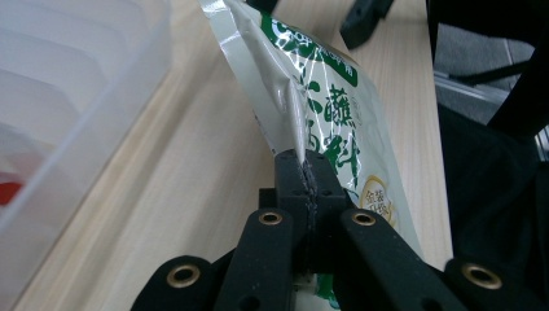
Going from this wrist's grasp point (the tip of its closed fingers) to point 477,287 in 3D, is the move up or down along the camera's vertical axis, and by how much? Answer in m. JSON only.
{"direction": "down", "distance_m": 0.017}

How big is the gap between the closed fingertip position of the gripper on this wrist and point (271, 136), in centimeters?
2.2

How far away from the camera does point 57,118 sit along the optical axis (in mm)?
193

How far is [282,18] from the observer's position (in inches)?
11.29

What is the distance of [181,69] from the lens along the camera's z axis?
23.4 cm

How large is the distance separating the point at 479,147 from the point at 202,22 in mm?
314

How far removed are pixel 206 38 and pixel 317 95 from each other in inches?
6.77

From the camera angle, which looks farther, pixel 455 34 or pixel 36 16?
pixel 455 34

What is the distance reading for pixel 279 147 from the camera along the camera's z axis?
12.4cm

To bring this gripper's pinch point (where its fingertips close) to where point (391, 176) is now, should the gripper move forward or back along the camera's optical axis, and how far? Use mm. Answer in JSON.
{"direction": "forward", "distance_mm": 53}

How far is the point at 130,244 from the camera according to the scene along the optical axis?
0.158m

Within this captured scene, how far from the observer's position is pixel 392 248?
0.060 meters

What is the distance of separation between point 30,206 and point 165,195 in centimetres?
6.7

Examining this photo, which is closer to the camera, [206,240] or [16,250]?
[16,250]

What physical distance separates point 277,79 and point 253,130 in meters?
0.099

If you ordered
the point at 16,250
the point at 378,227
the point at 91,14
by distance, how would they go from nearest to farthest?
the point at 378,227, the point at 16,250, the point at 91,14

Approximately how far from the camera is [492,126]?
0.361 meters

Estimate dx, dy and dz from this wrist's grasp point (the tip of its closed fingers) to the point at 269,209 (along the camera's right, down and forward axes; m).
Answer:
(-0.011, 0.007, -0.039)

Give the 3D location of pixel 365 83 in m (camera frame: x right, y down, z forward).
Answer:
(0.058, -0.046, 0.178)

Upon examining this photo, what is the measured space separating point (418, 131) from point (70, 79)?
0.277m

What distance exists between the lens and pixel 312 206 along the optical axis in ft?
0.264

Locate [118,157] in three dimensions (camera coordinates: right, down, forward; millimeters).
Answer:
(-103, 1, 185)

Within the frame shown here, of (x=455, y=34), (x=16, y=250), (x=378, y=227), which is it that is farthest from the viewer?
(x=455, y=34)

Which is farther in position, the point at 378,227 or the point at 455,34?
the point at 455,34

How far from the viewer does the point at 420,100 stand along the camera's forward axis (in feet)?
0.818

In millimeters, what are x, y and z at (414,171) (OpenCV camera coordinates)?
(104, 12, 208)

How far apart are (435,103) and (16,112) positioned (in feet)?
1.073
